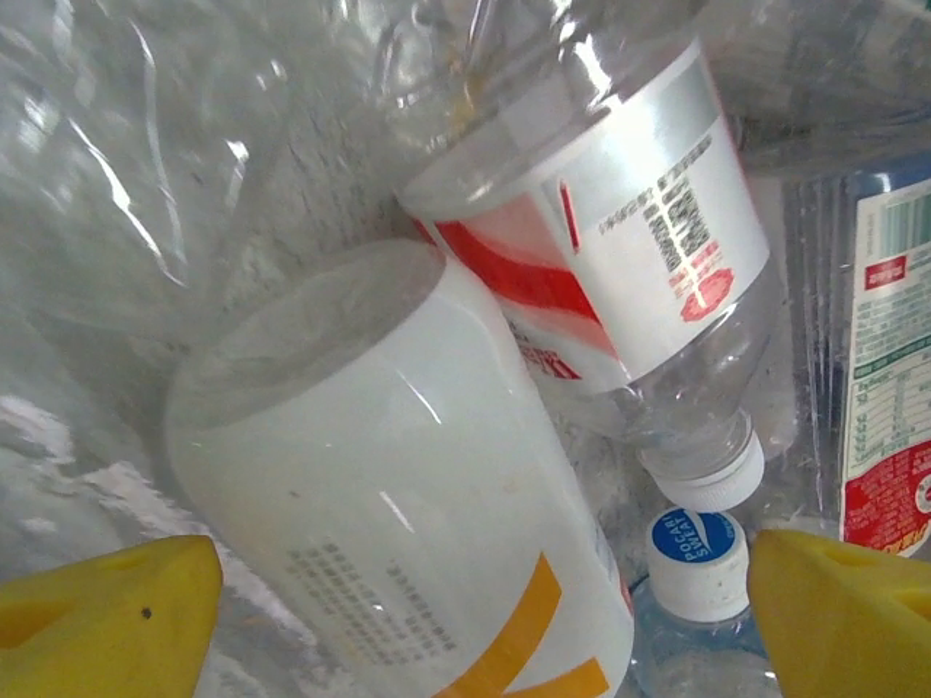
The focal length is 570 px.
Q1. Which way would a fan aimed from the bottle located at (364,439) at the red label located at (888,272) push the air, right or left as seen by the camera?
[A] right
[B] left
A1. A

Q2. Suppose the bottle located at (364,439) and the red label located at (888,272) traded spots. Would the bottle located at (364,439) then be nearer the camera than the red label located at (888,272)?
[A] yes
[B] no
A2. B

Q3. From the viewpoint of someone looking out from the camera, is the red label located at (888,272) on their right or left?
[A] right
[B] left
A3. A

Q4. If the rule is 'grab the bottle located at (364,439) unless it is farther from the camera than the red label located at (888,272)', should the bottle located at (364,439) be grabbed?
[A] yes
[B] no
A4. A

